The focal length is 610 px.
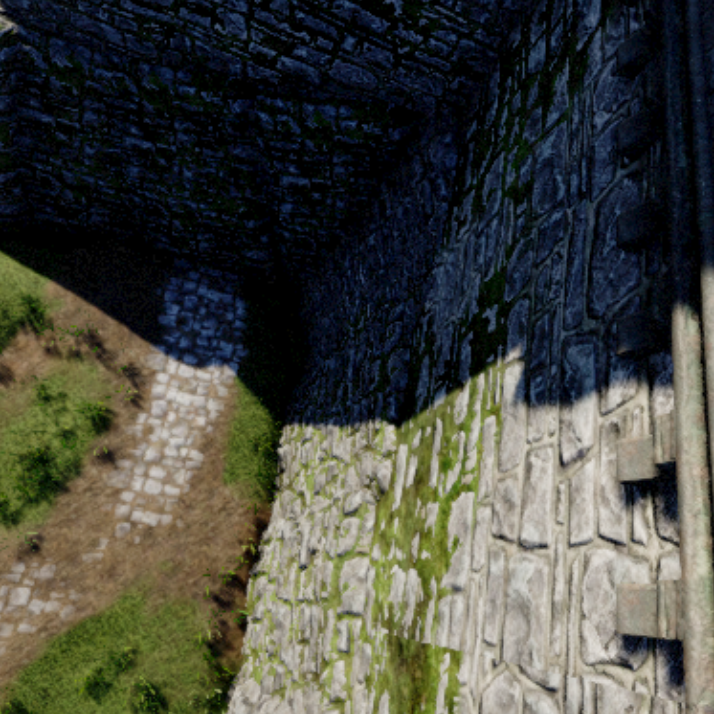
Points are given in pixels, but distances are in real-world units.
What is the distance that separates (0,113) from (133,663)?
441 inches

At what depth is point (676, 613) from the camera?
10.2ft

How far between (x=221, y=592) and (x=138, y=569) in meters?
1.77

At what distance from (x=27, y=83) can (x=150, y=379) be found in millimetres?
6377

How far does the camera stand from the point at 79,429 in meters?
14.7

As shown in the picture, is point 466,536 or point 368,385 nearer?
point 466,536

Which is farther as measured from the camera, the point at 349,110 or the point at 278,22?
the point at 349,110

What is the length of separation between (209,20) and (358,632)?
34.4ft

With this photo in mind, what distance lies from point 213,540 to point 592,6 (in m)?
12.7

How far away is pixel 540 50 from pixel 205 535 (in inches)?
468

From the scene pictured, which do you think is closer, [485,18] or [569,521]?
[569,521]

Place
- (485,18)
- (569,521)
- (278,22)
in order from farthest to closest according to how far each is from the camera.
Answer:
1. (278,22)
2. (485,18)
3. (569,521)

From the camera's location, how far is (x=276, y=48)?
11243mm

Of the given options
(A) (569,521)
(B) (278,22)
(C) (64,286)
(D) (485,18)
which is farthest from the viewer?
(C) (64,286)

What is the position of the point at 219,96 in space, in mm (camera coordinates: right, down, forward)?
(-2497, -4929, 12263)

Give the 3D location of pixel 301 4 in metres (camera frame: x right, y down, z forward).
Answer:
(-0.82, -5.72, 10.30)

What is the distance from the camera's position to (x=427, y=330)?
33.8 feet

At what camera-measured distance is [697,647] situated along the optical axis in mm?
2870

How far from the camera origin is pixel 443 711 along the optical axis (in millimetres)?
6382

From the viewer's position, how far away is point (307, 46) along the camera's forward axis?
1105 centimetres

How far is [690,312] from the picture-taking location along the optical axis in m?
3.55

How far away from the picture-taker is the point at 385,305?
12350 millimetres

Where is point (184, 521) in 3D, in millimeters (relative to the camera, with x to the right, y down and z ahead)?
(-3704, 3691, 14479)
